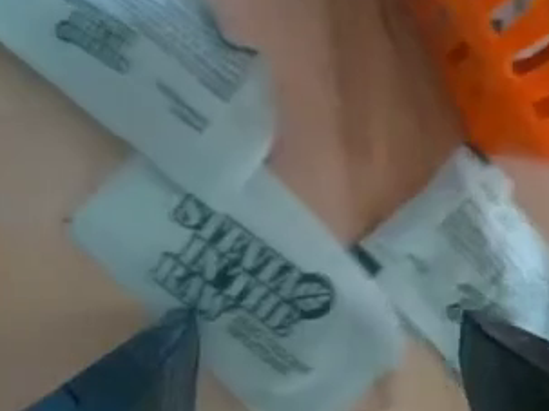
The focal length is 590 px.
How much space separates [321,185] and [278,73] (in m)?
0.02

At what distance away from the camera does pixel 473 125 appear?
0.12 m

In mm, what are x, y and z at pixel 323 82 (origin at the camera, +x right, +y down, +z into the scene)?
(10, -24, 118)

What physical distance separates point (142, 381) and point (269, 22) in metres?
0.07

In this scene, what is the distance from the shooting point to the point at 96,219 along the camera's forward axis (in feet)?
0.36

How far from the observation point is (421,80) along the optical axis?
0.12 meters

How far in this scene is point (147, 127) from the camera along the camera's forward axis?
0.11m

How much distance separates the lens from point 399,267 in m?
0.12

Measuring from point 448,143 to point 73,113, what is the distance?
7.4cm

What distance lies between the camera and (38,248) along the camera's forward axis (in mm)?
108

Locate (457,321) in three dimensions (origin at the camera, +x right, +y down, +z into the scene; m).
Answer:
(0.037, 0.024, 0.118)

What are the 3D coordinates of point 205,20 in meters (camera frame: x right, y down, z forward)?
(-0.013, -0.035, 0.115)

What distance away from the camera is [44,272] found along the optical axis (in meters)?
0.11

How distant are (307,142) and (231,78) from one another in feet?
0.06

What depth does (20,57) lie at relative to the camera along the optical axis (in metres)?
0.10

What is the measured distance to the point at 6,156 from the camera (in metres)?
0.11

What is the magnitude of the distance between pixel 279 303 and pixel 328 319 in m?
0.01

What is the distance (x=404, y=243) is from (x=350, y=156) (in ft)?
0.07
